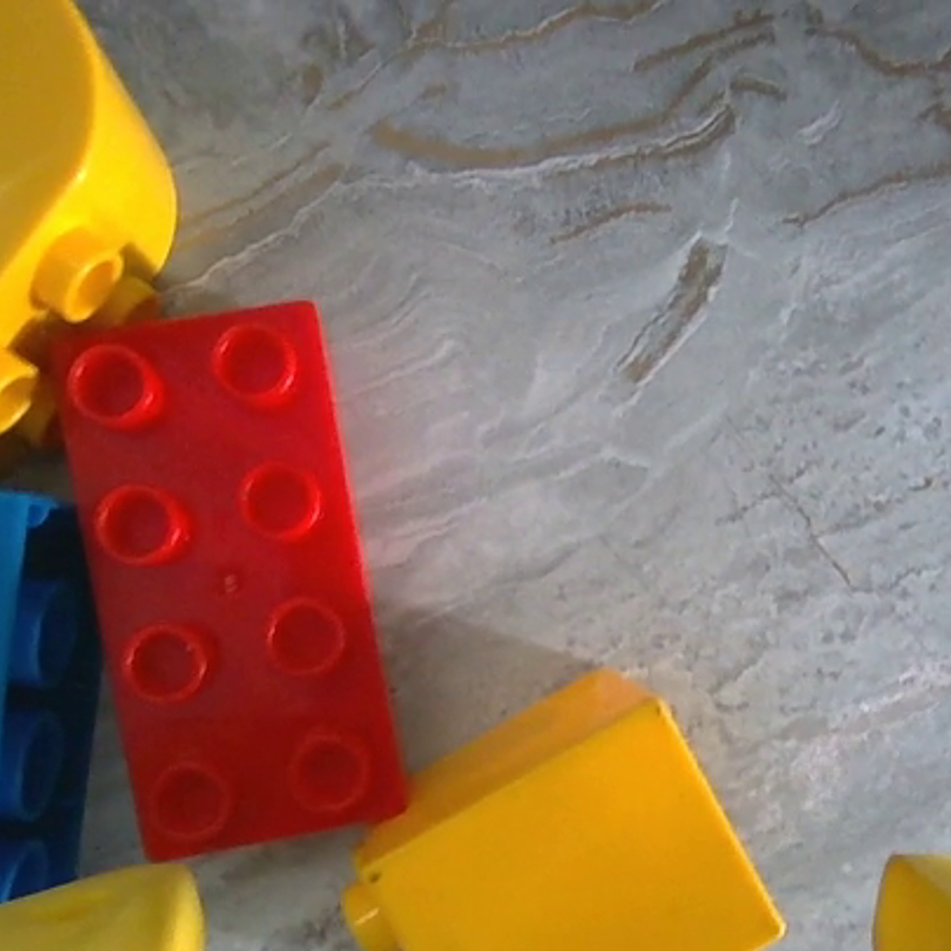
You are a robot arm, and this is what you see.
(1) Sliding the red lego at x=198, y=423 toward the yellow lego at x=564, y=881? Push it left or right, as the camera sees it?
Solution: Right.
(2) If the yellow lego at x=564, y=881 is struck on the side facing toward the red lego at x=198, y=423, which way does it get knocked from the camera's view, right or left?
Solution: Right.
